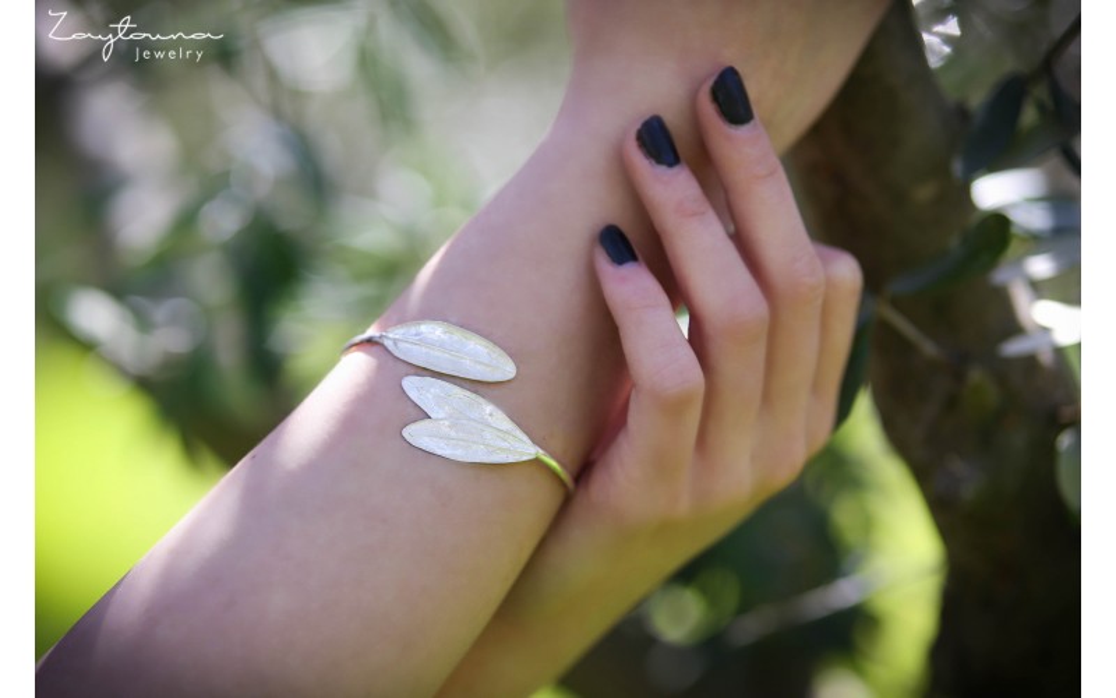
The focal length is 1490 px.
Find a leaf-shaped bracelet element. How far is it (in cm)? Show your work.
Location: (444, 349)
Endpoints: (355, 337), (514, 366)
Size in the image = sqrt((514 - 355)**2 + (366 - 337)**2) = 162 px
Real size ~ 4.0 cm
Distance = focal length * real size / size in the image = 1490 * 4.0 / 162 = 36.8 cm
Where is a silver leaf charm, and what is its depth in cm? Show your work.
Location: (469, 427)
Endpoints: (403, 390), (572, 480)
Size in the image = sqrt((572 - 403)**2 + (480 - 390)**2) = 191 px
Real size ~ 4.7 cm
Distance = focal length * real size / size in the image = 1490 * 4.7 / 191 = 36.7 cm
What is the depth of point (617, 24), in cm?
38.4
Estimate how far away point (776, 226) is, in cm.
37.9
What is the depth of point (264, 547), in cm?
35.2
